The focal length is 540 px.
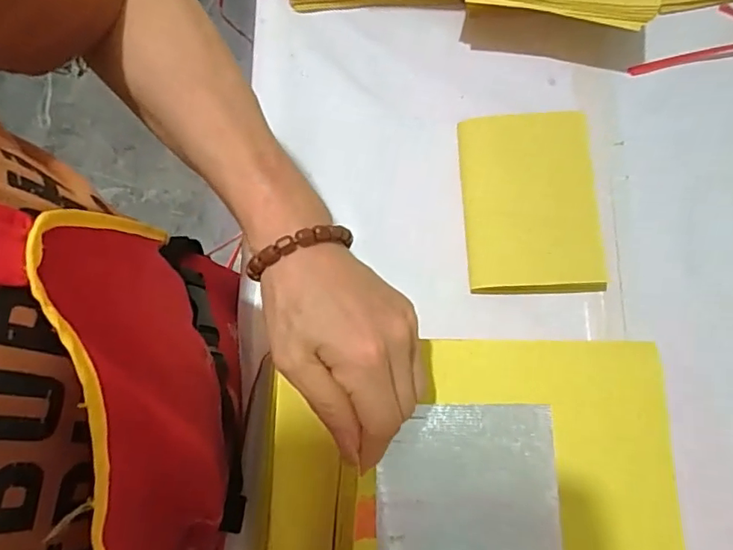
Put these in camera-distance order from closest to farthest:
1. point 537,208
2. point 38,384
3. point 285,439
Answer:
point 38,384 < point 285,439 < point 537,208

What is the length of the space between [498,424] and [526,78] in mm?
342

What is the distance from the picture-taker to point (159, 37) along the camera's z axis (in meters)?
0.277

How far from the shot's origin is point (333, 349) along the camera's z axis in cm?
23.7

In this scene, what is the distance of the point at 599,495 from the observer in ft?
0.989

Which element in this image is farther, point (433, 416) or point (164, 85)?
point (433, 416)

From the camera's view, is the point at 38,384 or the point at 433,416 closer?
the point at 38,384

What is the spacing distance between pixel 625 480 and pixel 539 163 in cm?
26.4

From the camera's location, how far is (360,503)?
0.292 meters

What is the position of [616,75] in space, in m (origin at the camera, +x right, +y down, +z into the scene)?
(0.238, -0.190, 0.510)

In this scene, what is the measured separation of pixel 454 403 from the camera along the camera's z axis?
0.312 m

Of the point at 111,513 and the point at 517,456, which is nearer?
the point at 111,513

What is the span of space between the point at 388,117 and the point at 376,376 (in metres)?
0.321

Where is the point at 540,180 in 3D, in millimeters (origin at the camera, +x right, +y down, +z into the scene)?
(148, -81, 457)

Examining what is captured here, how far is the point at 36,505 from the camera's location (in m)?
0.174

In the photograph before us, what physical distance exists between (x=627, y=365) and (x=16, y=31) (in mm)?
357

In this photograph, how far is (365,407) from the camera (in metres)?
0.241

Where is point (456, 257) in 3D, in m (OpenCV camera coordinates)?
(0.085, -0.017, 0.510)

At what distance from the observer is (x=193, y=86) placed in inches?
10.95

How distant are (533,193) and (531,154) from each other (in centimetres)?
3.5

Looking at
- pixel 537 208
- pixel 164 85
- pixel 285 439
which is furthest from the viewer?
pixel 537 208

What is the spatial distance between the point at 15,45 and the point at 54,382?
0.166 metres

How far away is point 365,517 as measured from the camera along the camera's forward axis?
0.290 meters
